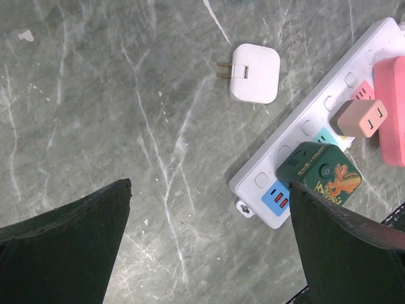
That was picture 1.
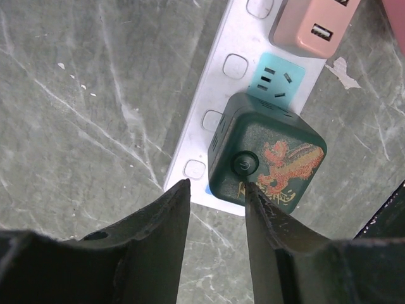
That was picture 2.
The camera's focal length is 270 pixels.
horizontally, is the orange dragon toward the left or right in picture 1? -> right
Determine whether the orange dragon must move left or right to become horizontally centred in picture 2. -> left
